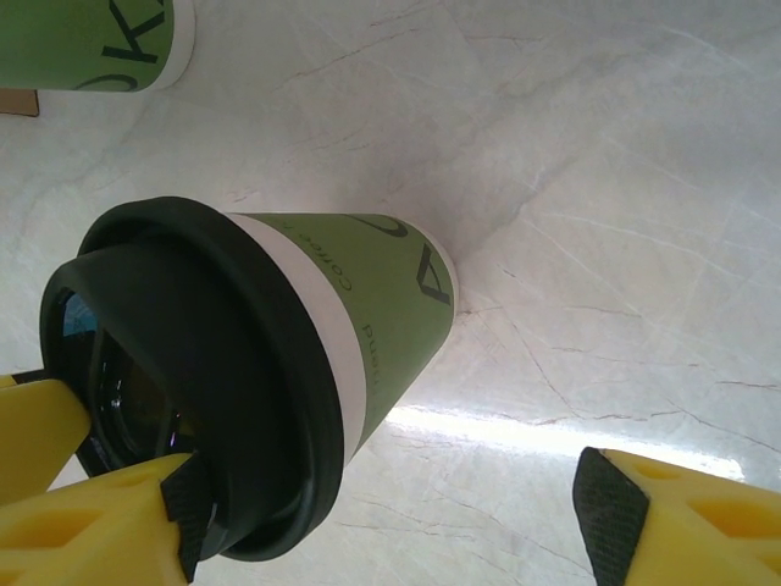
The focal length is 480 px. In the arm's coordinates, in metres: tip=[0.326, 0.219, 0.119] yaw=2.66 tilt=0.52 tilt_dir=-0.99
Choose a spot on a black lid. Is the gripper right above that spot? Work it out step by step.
Black lid: at (199, 353)
Where the gripper would land: (516, 330)
Offset right in the picture ≈ -0.030 m
Offset up in the picture ≈ 0.026 m, ignoring height (the point only appears below the landing spot because of the viewpoint)
Picture right, in the arm's axes = (cos(yaw), sin(yaw)) = (cos(2.66), sin(2.66)) = (-0.886, 0.463)
Picture up, in the arm's axes = (-sin(yaw), cos(yaw)) = (-0.463, -0.886)
Move = offset right × picture right + offset up × picture up = -0.030 × (-0.886, 0.463) + 0.026 × (-0.463, -0.886) = (0.015, -0.037) m
New position = tip + move = (0.326, 0.219) + (0.015, -0.037) = (0.341, 0.182) m
Distance to move = √(0.015² + (-0.037)²) = 0.040 m
Lined up (within 0.02 m)? 0.040 ≥ 0.02, so no
